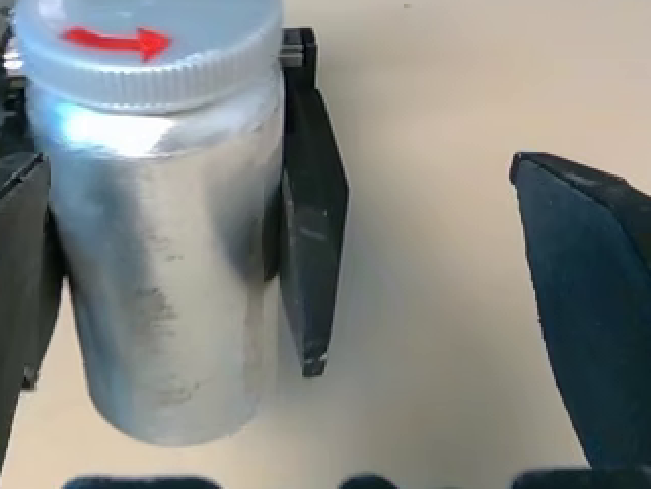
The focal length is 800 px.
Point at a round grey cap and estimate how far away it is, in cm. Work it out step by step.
Position in the image: (136, 29)
Opposite edges: (15, 29), (280, 29)
Size in the image = 280 − 15 = 265 px
Physical size ≈ 4.9 cm
Depth = focal length × physical size / size in the image = 800 × 4.9 / 265 = 14.8 cm
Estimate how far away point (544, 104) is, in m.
0.420
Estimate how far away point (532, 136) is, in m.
0.401
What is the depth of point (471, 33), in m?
0.481
